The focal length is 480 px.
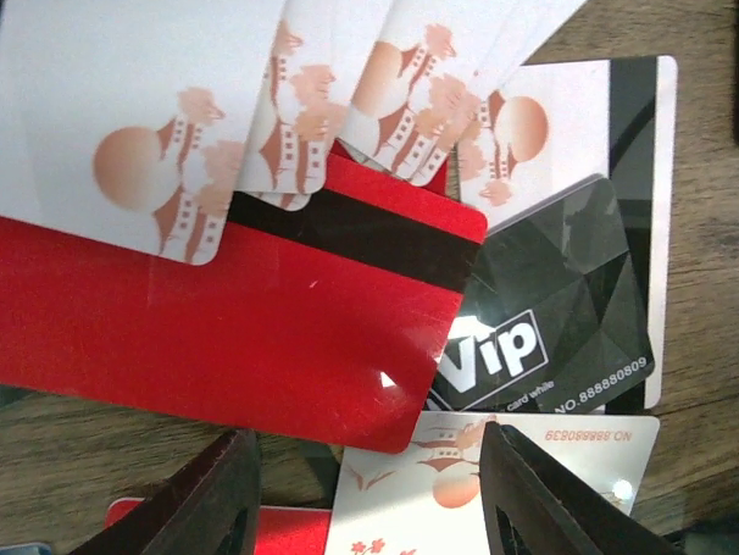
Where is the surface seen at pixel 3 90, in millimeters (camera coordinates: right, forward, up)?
(-52, 67, 26)

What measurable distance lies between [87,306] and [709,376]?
150 millimetres

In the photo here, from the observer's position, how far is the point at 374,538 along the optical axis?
10.7 cm

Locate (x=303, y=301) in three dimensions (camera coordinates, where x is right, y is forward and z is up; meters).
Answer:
(-0.012, 0.088, -0.005)

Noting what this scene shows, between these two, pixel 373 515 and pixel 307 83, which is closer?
pixel 307 83

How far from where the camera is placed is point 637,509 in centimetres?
13.2

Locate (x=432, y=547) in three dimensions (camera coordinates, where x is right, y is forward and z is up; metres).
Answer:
(0.015, 0.112, -0.064)

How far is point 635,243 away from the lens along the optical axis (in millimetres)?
111

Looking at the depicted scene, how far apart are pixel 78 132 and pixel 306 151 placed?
1.37 inches

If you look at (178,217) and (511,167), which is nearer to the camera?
(178,217)

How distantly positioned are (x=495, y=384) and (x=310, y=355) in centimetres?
4.4

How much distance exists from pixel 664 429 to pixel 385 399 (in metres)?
0.08

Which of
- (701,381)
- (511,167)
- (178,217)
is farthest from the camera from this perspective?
(701,381)

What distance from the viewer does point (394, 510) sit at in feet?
0.35

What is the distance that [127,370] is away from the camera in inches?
3.23

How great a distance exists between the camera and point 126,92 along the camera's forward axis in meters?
0.07

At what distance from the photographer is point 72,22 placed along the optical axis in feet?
0.22

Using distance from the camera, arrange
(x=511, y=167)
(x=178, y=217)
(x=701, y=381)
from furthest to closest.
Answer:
(x=701, y=381) > (x=511, y=167) > (x=178, y=217)

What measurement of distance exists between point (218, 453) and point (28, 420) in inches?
1.37

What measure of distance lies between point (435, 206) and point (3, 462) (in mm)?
90

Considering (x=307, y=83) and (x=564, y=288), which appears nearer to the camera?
(x=307, y=83)

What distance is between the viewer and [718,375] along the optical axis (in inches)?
5.11

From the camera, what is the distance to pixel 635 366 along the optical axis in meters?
0.12
